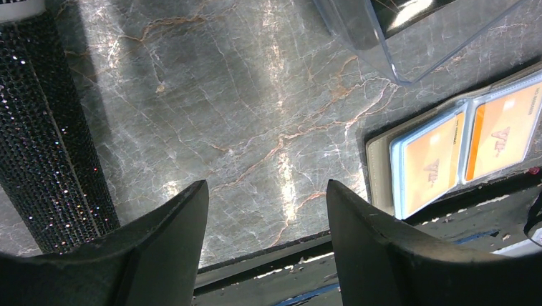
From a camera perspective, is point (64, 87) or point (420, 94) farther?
point (420, 94)

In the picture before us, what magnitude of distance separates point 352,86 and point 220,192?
0.113 m

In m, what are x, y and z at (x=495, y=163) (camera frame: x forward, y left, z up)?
(0.271, -0.198, -0.009)

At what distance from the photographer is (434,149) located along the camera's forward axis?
0.233 m

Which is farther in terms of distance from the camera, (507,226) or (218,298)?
(507,226)

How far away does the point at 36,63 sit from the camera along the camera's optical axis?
4.21 inches

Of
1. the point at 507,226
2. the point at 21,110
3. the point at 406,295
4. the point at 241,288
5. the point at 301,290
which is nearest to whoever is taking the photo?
the point at 406,295

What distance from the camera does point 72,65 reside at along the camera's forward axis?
14.3 centimetres

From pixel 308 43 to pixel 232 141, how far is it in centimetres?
7.3

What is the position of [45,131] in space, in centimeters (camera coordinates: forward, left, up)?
(11.8, 8.7, 0.8)

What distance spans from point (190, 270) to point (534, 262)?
10.2 cm

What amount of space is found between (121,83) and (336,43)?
0.117 m

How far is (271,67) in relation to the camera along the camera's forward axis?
173mm

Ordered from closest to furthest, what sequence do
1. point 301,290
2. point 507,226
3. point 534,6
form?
point 534,6 → point 301,290 → point 507,226

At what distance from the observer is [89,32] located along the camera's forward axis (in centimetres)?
13.7

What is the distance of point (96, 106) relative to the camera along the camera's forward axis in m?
0.157

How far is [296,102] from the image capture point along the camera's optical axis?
0.190 meters

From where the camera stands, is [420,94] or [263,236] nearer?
[420,94]

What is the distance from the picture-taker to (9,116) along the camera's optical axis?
0.110m

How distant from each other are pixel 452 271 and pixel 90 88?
0.538 ft

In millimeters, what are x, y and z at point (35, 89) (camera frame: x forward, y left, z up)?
(109, 84, 23)

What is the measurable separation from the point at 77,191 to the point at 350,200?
0.119 m

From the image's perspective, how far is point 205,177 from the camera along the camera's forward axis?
0.204 meters
